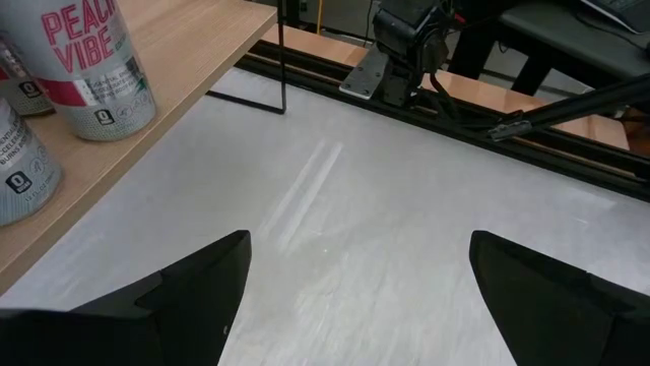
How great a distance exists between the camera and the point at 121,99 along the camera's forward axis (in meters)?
0.200

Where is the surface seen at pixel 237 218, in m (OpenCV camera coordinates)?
(-0.101, 0.036, 0.366)

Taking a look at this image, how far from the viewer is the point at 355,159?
0.436 m

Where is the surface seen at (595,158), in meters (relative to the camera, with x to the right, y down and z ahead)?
(0.370, -0.039, 0.449)

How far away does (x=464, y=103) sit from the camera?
50.4 centimetres

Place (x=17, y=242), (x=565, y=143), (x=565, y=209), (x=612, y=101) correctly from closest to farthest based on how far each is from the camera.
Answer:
1. (x=17, y=242)
2. (x=612, y=101)
3. (x=565, y=209)
4. (x=565, y=143)

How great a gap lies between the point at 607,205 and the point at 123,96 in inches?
21.03

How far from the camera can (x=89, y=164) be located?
0.665 feet

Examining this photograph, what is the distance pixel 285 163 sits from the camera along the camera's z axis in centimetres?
42.4

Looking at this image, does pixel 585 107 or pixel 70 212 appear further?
pixel 585 107

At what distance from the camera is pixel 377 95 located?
1.652 feet

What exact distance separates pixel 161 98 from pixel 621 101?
45.5 cm

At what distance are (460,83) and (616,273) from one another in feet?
1.154

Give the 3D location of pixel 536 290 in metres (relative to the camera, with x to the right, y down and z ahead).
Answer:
(0.048, 0.024, 0.075)

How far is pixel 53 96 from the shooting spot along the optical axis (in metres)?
0.186

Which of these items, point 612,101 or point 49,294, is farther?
point 612,101

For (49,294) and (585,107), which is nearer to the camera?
(49,294)

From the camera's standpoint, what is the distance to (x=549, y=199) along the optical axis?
1.362 ft

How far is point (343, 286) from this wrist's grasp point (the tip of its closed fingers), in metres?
0.230

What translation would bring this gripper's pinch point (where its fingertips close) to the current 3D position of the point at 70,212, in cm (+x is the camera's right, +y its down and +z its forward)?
(-15.6, -0.4, 7.4)

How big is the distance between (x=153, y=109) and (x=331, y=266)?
0.215 m

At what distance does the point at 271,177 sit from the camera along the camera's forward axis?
1.335ft

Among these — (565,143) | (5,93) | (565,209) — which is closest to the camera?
(5,93)

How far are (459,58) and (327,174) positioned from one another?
0.526 metres

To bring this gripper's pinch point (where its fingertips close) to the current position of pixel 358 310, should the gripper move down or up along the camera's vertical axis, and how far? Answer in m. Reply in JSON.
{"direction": "down", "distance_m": 0.099}

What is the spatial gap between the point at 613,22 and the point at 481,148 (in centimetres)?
39.9

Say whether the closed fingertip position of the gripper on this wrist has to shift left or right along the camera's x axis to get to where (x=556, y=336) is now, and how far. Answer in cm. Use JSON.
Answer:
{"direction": "right", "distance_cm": 3.9}
